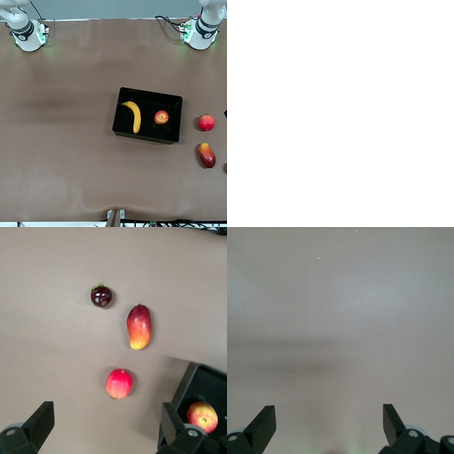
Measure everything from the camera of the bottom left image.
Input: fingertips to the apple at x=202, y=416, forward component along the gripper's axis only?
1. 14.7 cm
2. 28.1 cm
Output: 2.
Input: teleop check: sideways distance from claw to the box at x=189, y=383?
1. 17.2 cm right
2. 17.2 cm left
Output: 1.
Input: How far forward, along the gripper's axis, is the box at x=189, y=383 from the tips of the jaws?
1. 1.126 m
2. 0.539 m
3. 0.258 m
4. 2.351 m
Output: 3.
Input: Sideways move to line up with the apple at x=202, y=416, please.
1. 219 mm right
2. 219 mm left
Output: 1.
